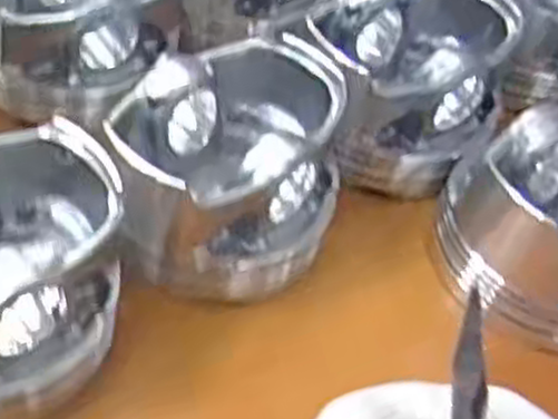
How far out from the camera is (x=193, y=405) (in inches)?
10.39

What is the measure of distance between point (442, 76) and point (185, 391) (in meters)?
0.138

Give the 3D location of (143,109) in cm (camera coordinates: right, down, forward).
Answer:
(-4.3, -3.2, 28.0)

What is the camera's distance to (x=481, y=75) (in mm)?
319

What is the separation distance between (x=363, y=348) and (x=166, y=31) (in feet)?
0.455

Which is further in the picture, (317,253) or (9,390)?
(317,253)

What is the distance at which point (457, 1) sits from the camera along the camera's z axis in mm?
350

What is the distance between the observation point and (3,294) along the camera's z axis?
21.8cm

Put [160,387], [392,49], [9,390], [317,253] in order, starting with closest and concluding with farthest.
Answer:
[9,390], [160,387], [317,253], [392,49]

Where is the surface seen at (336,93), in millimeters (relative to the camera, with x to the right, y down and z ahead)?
(18, -38, 293)

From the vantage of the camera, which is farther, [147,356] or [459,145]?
[459,145]

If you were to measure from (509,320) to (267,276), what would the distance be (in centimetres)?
8.0

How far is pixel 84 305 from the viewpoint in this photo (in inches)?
9.92

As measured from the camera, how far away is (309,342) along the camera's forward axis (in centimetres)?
28.6

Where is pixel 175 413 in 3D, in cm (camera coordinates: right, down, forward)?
(-3.1, 6.1, 26.3)

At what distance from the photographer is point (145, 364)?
0.873 feet

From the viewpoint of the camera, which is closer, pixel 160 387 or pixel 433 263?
pixel 160 387

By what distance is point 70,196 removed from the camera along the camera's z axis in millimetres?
272

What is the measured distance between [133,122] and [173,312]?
2.42 inches

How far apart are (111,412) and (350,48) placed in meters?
0.159

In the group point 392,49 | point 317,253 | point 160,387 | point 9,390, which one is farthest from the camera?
point 392,49

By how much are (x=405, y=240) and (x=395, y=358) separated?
0.048 m

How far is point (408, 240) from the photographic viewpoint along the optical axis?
319 mm
